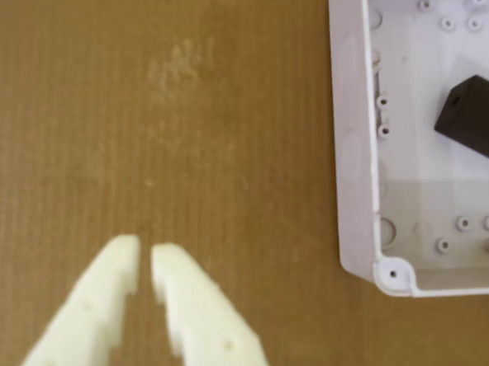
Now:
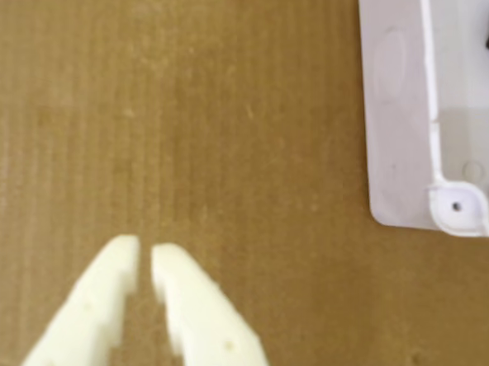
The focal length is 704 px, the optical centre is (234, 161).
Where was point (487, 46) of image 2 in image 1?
[435, 129]
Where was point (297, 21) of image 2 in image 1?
[283, 108]
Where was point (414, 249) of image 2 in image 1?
[374, 292]
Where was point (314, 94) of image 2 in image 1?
[296, 167]
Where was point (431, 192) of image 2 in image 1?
[374, 264]
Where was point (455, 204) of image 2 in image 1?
[392, 272]
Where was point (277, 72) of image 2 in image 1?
[266, 149]
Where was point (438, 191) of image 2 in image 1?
[379, 264]
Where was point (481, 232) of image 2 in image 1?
[409, 294]
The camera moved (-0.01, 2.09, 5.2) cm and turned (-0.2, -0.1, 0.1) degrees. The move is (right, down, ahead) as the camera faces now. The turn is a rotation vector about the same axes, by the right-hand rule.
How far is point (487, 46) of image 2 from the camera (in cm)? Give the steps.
In image 1: (435, 129)
Lens distortion: small
Corrected for the turn = (435, 129) rotated by (0.2, 0.1, -0.1) degrees = (436, 126)
Disparity in y = 126 - 46 = 80 px
Pixels from centre = 126 - 161 = -35 px
Depth = (focal length * move down - pixels from centre * move ahead) / disparity = (704 * 2.09 - (-35) * 5.2) / 80 = (1471.36 - (-182)) / 80 = 1653.36 / 80 = 20.7 cm
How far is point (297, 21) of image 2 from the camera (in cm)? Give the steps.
In image 1: (283, 108)
Lens distortion: small
Corrected for the turn = (283, 108) rotated by (0.2, 0.1, -0.1) degrees = (284, 105)
Disparity in y = 105 - 21 = 84 px
Pixels from centre = 105 - 161 = -56 px
Depth = (focal length * move down - pixels from centre * move ahead) / disparity = (704 * 2.09 - (-56) * 5.2) / 84 = (1471.36 - (-291.2)) / 84 = 1762.56 / 84 = 21.0 cm
